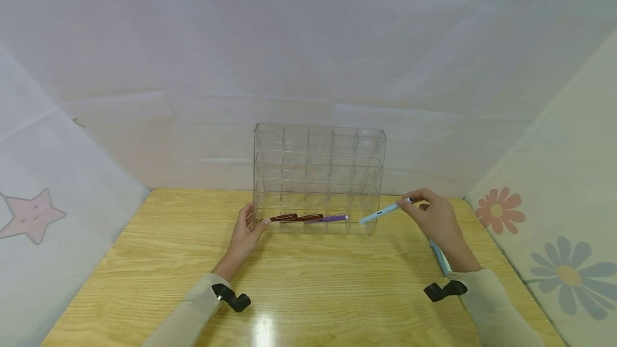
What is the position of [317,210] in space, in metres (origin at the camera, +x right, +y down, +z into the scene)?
(0.007, 0.121, 0.666)

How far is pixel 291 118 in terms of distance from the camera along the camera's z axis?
522mm

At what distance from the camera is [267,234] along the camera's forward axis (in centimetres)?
59.7

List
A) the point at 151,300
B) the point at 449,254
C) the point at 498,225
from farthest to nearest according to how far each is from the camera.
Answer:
the point at 498,225
the point at 151,300
the point at 449,254

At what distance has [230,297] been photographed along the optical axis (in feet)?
1.359

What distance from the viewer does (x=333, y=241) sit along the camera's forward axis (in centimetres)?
60.2

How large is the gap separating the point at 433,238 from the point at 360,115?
0.321 meters

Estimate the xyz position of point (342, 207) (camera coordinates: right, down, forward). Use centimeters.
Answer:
(8.0, 11.2, 67.8)

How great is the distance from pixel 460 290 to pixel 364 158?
14.83 inches

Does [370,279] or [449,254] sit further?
[370,279]

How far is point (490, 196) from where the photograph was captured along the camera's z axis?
0.679 meters

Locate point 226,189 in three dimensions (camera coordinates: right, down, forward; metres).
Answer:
(-0.276, 0.056, 0.707)

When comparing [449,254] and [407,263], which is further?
[407,263]

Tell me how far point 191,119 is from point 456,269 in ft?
2.010

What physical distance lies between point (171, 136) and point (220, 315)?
447mm

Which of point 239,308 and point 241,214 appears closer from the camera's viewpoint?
point 239,308

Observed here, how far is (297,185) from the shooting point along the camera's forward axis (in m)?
0.674

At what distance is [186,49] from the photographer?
1.402 ft

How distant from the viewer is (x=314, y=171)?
2.185ft

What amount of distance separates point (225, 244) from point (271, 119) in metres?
0.352

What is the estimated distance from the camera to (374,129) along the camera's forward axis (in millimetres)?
559

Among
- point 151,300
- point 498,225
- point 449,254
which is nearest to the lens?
point 449,254

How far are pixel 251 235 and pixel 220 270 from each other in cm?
9.5
